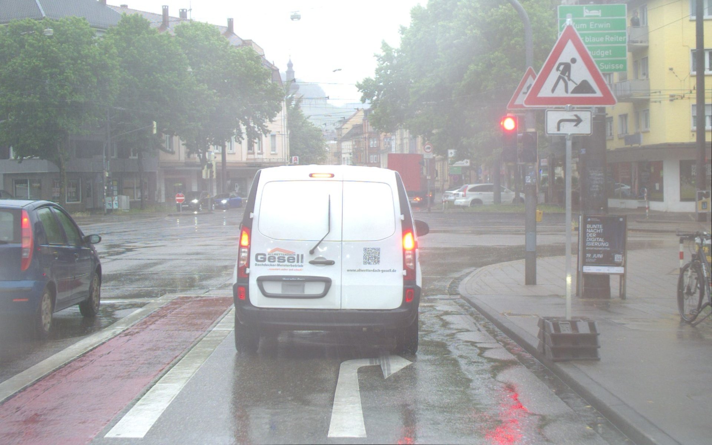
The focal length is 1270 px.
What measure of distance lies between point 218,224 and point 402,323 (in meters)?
1.86

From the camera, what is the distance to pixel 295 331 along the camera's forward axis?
37.3 ft

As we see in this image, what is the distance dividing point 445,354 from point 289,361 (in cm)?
140

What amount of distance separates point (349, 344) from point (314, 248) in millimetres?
916

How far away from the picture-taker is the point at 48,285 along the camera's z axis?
513 inches

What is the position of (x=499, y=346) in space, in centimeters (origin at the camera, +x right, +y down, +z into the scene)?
(130, 114, 1131)

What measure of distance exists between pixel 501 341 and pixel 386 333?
2596 mm

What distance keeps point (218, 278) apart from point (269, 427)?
1401 mm

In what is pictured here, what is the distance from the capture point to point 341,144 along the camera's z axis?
37.5 ft

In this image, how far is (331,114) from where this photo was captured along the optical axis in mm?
11363

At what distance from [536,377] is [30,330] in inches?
210

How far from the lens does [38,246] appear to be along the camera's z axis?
13160 mm

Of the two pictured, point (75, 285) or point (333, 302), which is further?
point (75, 285)

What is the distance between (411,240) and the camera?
37.5ft

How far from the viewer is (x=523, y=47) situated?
19169 mm

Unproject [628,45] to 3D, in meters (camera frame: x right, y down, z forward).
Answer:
(4.05, -2.53, 18.76)

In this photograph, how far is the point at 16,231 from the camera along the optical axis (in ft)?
43.2

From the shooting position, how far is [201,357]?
11.8 meters

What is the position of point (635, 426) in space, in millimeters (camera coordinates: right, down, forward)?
(1806, 1329, 8153)

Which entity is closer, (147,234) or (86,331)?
(147,234)

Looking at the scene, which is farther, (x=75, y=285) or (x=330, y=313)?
(x=75, y=285)
